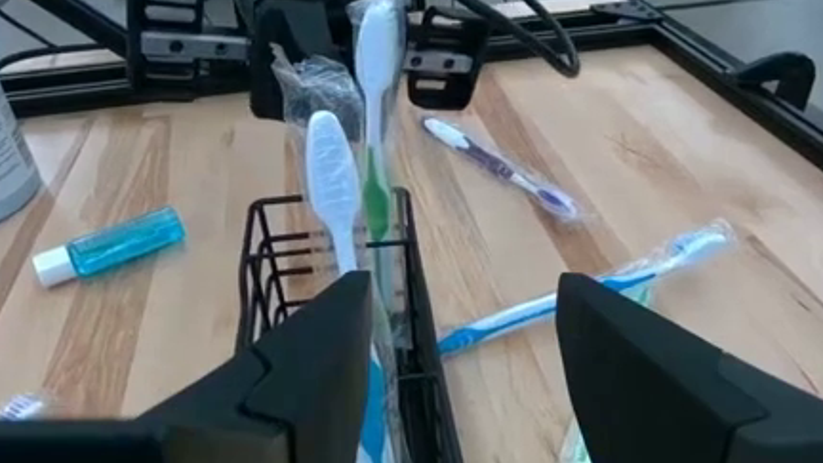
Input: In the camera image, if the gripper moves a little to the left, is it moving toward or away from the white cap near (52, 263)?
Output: Toward
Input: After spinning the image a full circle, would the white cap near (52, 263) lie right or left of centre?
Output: Left
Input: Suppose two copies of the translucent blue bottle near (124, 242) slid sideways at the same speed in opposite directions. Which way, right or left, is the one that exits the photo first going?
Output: Left
